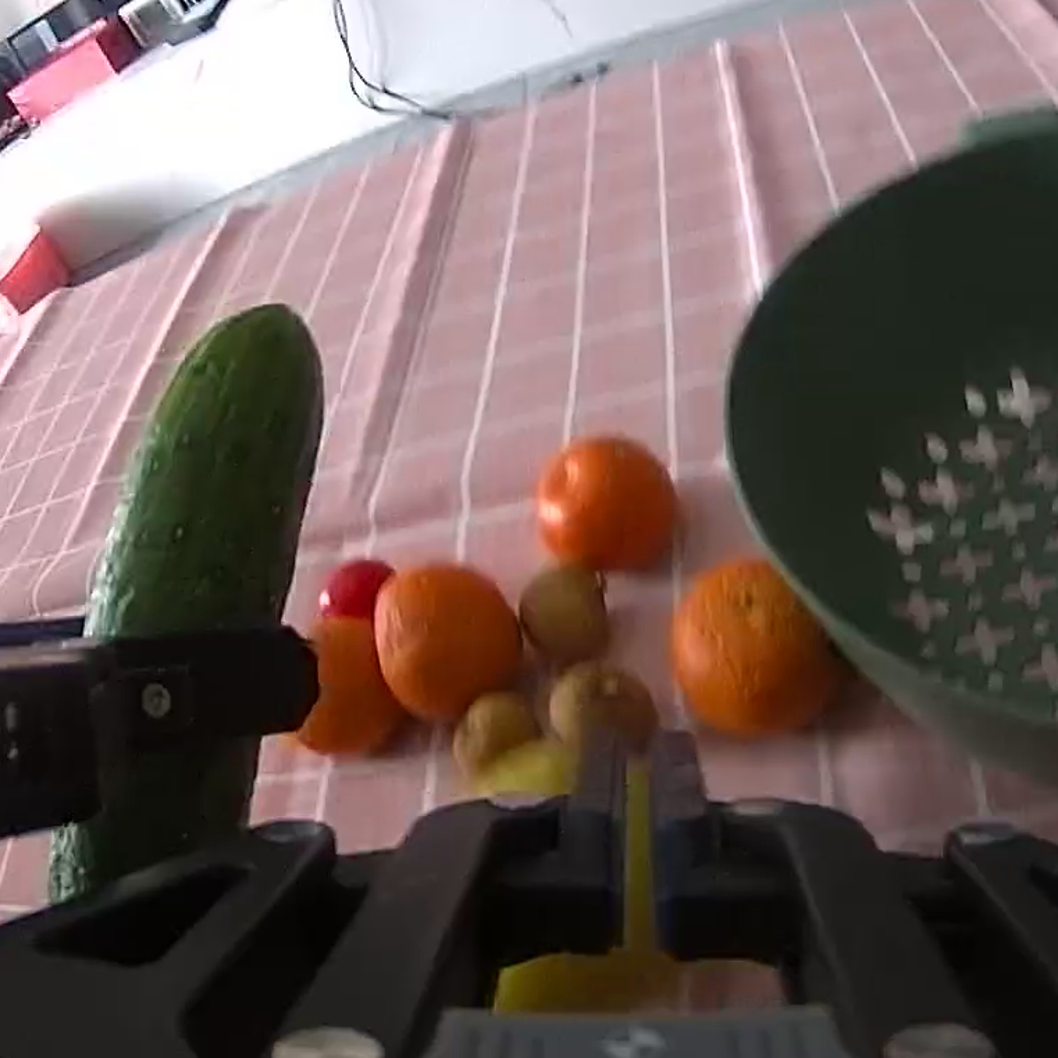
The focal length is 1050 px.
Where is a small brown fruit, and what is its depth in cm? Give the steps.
Location: (563, 613)
Edges: (521, 626), (608, 610)
Apparent size = sqrt((608 - 521)^2 + (626 - 610)^2) = 88 px
Real size ≈ 2.5 cm
Depth = focal length * real size / apparent size = 1050 * 2.5 / 88 = 29.8 cm
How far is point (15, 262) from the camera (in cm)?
175.9
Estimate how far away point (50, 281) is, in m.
1.863
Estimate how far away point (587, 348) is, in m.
0.412
